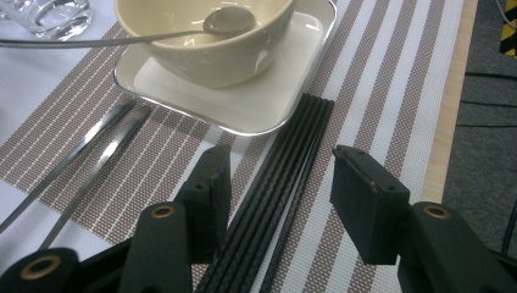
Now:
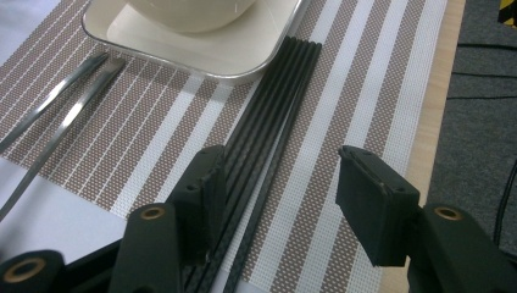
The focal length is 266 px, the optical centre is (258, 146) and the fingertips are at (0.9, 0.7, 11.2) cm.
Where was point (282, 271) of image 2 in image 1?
out of view
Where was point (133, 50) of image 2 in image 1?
[158, 99]
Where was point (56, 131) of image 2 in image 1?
[89, 172]
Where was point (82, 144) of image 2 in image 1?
[109, 189]
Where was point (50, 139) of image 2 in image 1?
[81, 182]
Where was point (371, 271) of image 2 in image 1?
out of view
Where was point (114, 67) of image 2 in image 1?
[140, 115]
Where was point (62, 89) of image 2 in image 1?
[94, 134]
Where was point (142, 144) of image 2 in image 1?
[165, 192]
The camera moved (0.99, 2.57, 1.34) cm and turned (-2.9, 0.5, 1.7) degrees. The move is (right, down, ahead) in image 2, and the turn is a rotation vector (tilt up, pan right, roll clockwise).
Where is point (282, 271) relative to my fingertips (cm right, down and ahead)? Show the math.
In image 1: out of view, so can't triangulate
Depth ≈ 13.5 cm
Right of the camera = (x - centre x) × depth / focal length = (282 - 258) × 13.5 / 266 = 1.2 cm
Down from the camera = (y - centre y) × depth / focal length = (271 - 146) × 13.5 / 266 = 6.3 cm
From the fingertips = (right, down, depth) - fingertips = (1.2, 6.3, 13.5) - (0.9, 0.7, 11.2) = (0.3, 5.6, 2.3) cm
Would closing now pinch that exact spot? no
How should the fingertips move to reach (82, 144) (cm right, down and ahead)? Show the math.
In image 1: (109, 189)
Lens distortion: small
With the camera's turn undone = (109, 189) rotated by (2.9, -0.5, -1.7) degrees = (108, 180)
Disparity in y = 180 - 144 = 36 px
Pixels from centre = 180 - 146 = 34 px
Depth = (focal length × move down - pixels from centre × move ahead) / disparity = (266 × 2.57 - 34 × 1.34) / 36 = (683.62 - 45.56) / 36 = 638.06 / 36 = 17.7 cm
Right of the camera = (x - centre x) × depth / focal length = (82 - 258) × 17.7 / 266 = -11.7 cm
Down from the camera = (y - centre y) × depth / focal length = (144 - 146) × 17.7 / 266 = -0.1 cm
From the fingertips = (right, down, depth) - fingertips = (-11.7, -0.1, 17.7) - (0.9, 0.7, 11.2) = (-12.6, -0.8, 6.5) cm
Would closing now pinch that exact spot? no
